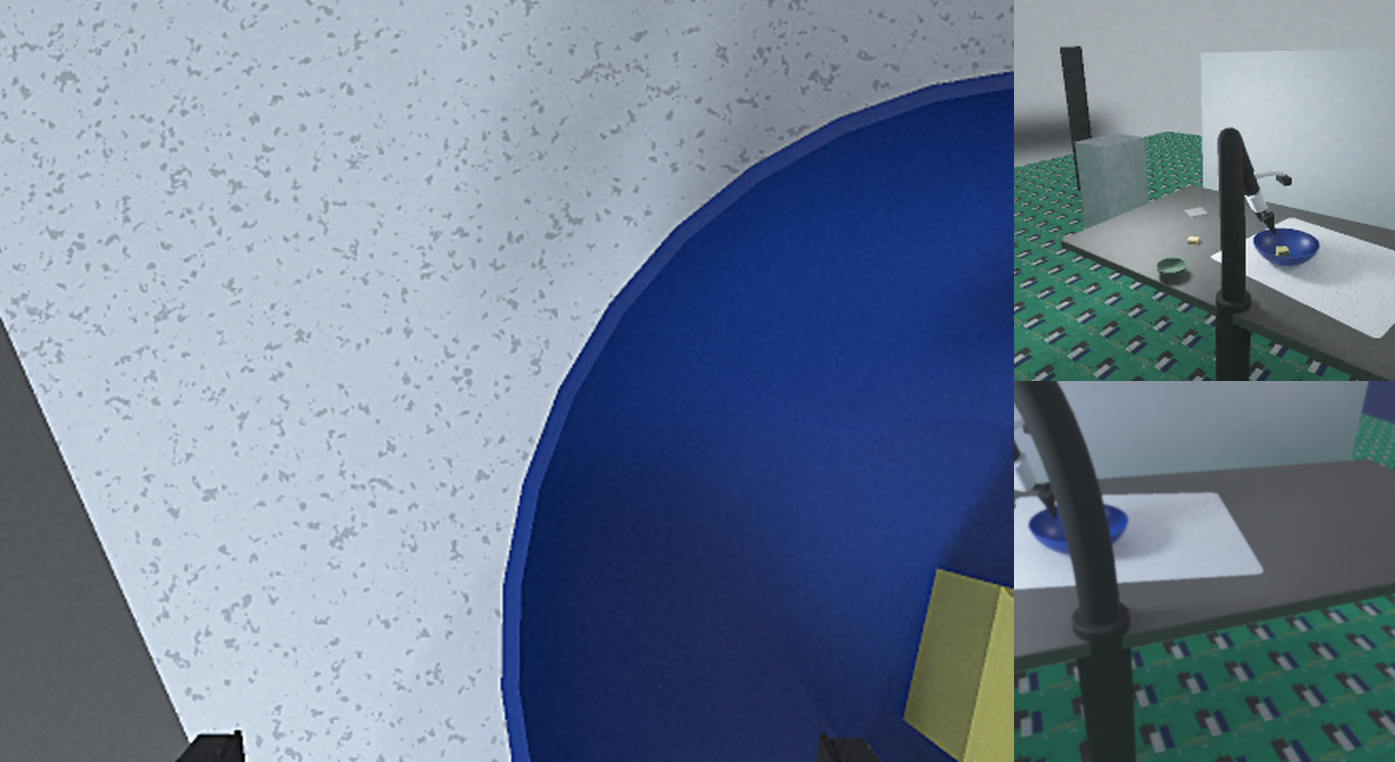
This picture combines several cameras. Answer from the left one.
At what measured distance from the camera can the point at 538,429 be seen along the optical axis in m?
0.210

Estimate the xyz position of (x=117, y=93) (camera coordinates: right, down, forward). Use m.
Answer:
(-0.096, -0.071, 0.226)

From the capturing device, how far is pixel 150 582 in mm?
213

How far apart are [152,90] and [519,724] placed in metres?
0.174

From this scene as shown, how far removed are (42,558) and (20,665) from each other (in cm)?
2.5

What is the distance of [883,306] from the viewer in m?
0.191

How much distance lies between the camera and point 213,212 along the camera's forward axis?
0.725 ft

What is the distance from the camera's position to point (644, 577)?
186 mm

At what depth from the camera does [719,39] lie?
21.5cm

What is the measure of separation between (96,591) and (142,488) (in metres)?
0.026

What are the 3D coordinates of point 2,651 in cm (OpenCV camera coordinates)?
(-11.8, 6.3, 21.5)

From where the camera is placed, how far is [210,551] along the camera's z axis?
0.698 ft

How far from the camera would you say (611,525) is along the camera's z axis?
178 mm

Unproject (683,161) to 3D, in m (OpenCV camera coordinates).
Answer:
(0.042, -0.052, 0.213)

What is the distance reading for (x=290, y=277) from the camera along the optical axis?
21.8 centimetres

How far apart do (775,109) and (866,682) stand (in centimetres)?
13.2
